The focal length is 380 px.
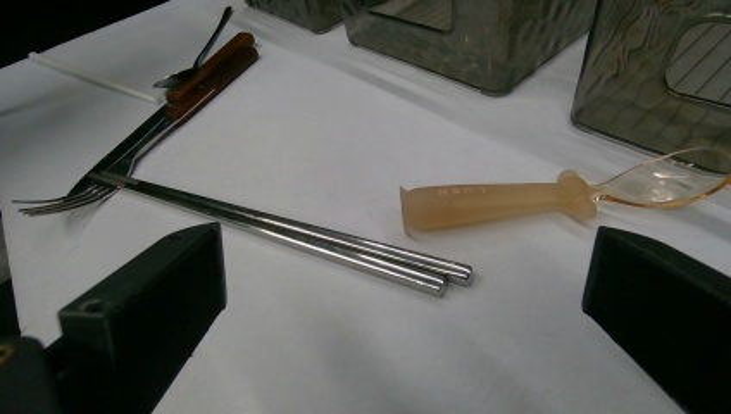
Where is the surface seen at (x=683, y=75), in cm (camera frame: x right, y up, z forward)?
(12.5, 5.2, 14.5)

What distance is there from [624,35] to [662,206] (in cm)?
7.2

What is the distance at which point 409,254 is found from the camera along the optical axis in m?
0.159

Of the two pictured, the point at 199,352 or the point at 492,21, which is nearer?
the point at 199,352

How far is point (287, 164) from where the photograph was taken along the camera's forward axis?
218 millimetres

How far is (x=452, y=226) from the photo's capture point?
16.7 centimetres

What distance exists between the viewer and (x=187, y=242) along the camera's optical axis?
7.8 cm

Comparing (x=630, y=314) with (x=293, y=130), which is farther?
(x=293, y=130)

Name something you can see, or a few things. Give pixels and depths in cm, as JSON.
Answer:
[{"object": "chopsticks", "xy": [293, 237], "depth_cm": 17.8}]

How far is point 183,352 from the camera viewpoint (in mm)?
74

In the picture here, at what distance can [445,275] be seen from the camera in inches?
5.92

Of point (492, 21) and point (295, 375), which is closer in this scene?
point (295, 375)

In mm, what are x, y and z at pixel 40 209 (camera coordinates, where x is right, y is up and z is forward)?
(-188, -1, 216)

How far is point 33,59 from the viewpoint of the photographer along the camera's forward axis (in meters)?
0.434

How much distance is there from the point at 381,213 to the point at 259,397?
0.093 meters

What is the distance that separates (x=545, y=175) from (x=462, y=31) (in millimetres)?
96

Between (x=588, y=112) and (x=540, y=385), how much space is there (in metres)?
0.134

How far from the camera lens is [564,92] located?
0.699ft
